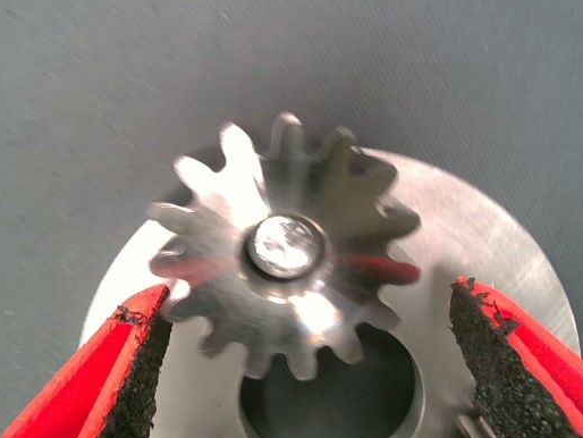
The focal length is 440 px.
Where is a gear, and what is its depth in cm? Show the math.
Location: (278, 246)
Endpoints: (166, 246), (388, 246)
Size in pixels = 388 − 166 = 222 px
Actual size ≈ 4.2 cm
Depth = focal length × actual size / size in pixels = 440 × 4.2 / 222 = 8.3 cm
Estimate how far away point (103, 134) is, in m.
0.12
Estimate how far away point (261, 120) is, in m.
0.12
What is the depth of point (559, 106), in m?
0.12
